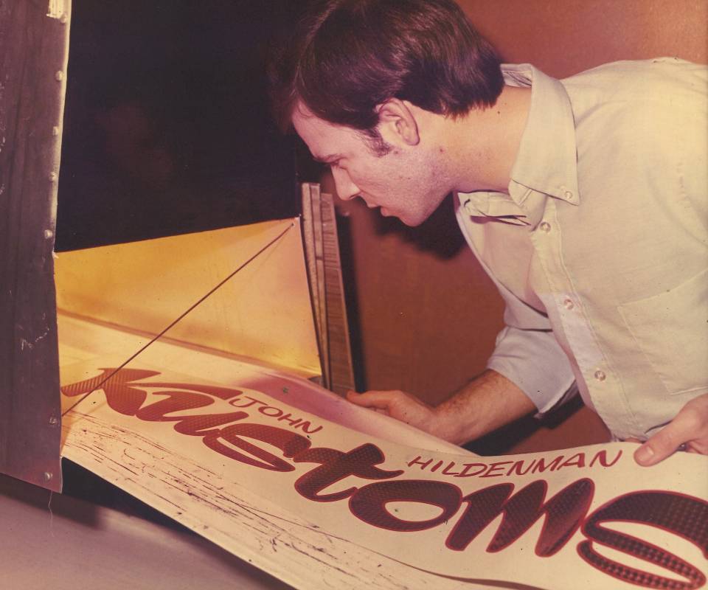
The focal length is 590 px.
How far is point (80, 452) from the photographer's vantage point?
0.68m

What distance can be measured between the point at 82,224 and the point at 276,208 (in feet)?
1.13

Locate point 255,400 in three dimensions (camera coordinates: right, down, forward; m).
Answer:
(-0.14, 0.15, 0.85)

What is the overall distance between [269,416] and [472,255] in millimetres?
465

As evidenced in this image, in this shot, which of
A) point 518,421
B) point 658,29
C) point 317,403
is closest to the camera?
point 658,29

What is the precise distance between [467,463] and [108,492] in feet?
1.99

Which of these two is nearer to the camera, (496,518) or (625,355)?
(496,518)

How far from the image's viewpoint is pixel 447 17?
2.41ft

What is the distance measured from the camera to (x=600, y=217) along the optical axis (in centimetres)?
74

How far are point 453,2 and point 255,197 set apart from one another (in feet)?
1.29

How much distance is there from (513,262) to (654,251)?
0.24 metres

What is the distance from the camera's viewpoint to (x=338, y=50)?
729mm

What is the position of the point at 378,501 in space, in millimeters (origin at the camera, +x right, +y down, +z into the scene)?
(26, 219, 624)

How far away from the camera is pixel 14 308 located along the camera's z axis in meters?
0.62

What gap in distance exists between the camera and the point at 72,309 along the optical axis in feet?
3.12

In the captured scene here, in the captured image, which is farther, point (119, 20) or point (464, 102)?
point (464, 102)

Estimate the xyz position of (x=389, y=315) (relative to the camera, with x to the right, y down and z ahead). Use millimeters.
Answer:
(69, 40, 1161)

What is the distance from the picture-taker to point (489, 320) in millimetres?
1054

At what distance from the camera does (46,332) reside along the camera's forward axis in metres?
0.61

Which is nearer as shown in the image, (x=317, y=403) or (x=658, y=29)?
(x=658, y=29)

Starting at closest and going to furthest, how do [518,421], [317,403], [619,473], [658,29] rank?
[619,473] → [658,29] → [317,403] → [518,421]

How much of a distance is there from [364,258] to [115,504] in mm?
610

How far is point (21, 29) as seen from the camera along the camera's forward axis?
58 centimetres
